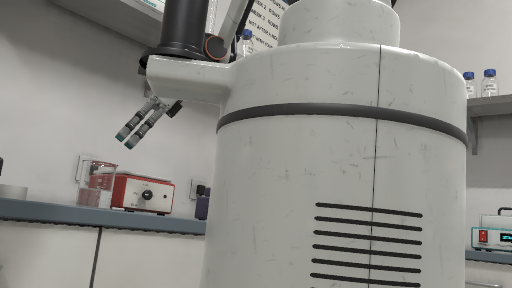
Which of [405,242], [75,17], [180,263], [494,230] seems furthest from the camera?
[494,230]

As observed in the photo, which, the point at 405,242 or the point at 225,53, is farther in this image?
the point at 225,53

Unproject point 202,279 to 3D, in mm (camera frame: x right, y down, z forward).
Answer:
(-57, 144, 473)

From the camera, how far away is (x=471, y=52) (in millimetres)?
2302

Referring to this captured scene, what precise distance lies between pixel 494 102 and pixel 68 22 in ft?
5.691

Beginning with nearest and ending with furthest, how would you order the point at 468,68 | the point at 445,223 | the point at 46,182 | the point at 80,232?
the point at 445,223 < the point at 80,232 < the point at 46,182 < the point at 468,68

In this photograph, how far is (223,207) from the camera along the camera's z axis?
0.453 m

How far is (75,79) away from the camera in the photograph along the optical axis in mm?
1480

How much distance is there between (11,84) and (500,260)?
165.0 centimetres

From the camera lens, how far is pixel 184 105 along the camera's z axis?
6.025 ft

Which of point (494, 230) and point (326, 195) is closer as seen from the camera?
point (326, 195)

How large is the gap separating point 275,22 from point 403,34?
0.789m

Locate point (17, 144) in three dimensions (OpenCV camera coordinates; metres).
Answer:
(-0.714, 0.002, 1.332)

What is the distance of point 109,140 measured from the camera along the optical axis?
156.6 centimetres

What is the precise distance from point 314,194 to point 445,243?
13.3 centimetres

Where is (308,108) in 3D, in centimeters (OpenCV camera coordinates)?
(4.9, -3.3, 41.1)

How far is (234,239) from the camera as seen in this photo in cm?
42.8

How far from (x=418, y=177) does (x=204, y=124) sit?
1563 millimetres

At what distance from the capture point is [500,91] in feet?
7.125

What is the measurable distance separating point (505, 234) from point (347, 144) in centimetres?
151.5

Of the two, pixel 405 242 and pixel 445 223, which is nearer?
pixel 405 242

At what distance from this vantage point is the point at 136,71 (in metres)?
1.665

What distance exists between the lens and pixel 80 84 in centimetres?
149.3
